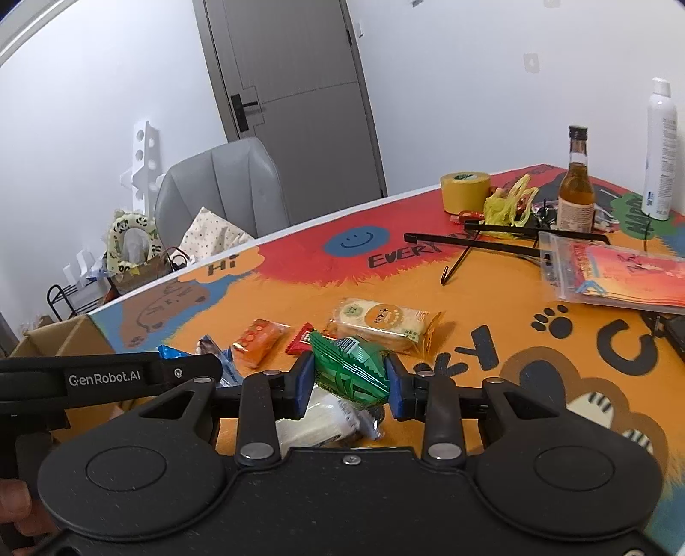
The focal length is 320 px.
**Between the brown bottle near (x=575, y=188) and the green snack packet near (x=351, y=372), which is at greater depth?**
the brown bottle

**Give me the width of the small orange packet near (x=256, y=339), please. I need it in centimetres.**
3.0 cm

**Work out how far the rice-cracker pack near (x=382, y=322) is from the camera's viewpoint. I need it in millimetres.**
265 mm

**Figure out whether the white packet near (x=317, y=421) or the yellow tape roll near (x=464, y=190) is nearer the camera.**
the white packet

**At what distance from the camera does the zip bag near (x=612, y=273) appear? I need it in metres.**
0.242 m

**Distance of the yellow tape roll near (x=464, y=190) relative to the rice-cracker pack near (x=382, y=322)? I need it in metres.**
0.281 m

